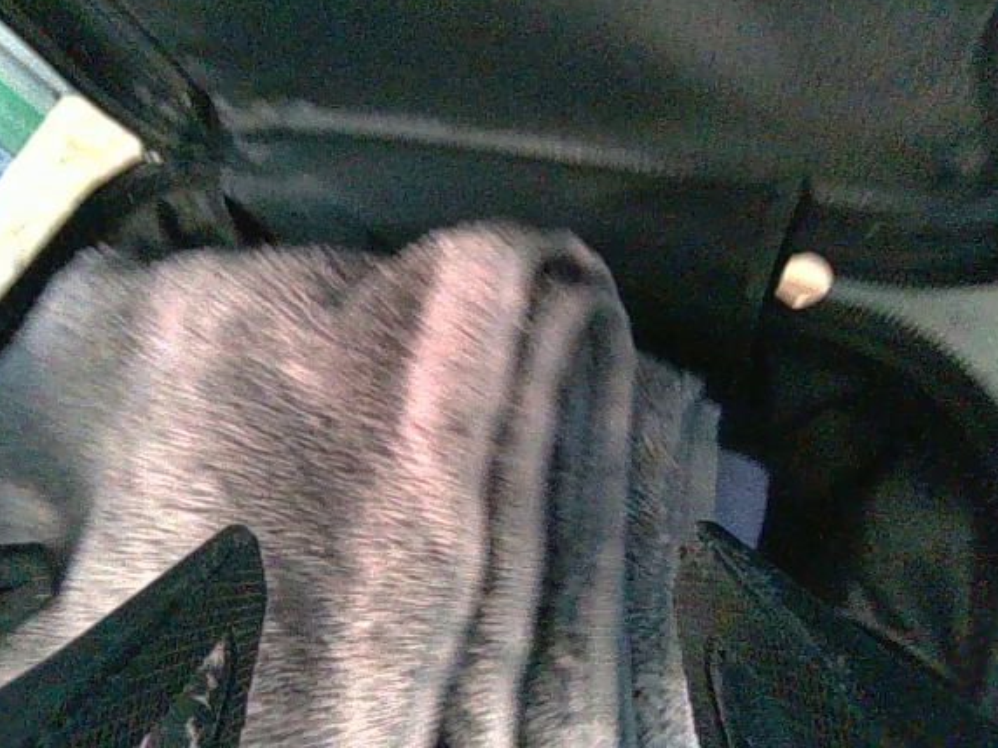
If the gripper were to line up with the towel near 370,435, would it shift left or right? left
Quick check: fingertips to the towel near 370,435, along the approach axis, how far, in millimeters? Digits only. 38
